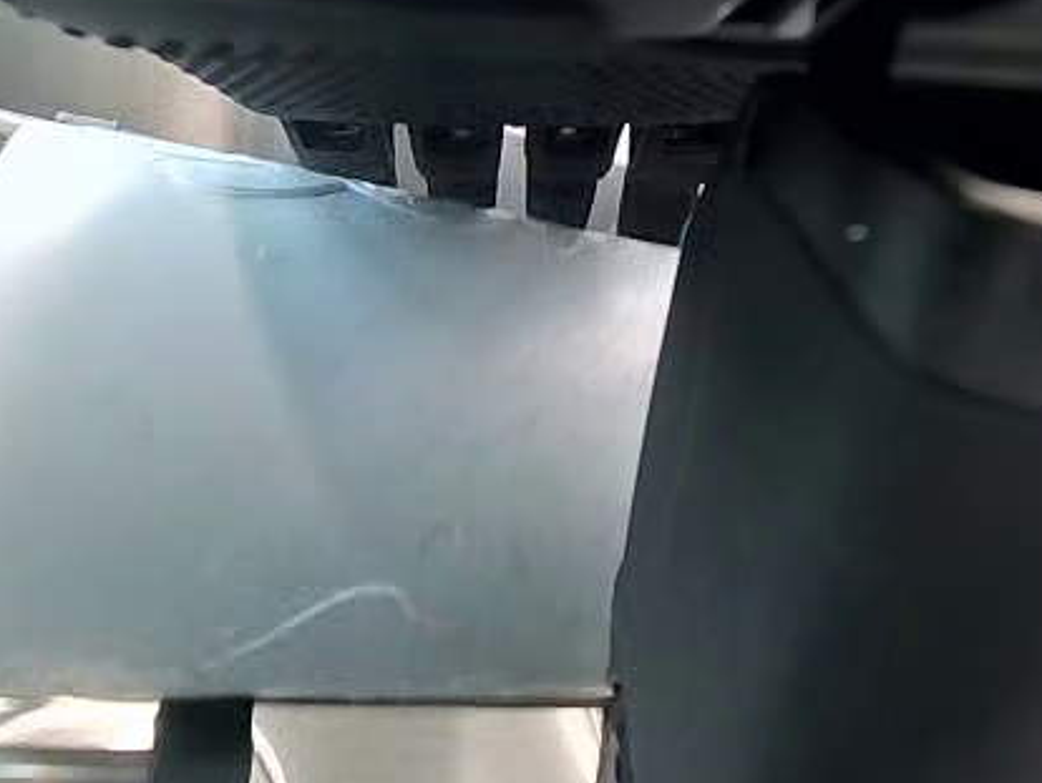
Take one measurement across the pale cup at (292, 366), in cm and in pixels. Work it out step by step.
Physical span: about 5.7 cm
Opposite edges: (239, 696), (323, 177)
Span in pixels = sqrt((323 - 239)^2 + (696 - 177)^2) = 526 px
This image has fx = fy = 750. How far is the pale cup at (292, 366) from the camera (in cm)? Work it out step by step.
Distance from the camera = focal length * physical span / span in pixels = 750 * 5.7 / 526 = 8.1 cm
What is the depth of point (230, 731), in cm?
8.6
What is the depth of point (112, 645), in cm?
7.3
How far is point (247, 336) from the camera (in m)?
0.079
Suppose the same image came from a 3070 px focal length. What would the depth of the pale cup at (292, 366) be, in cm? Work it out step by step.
Distance from the camera = focal length * physical span / span in pixels = 3070 * 5.7 / 526 = 33.3 cm
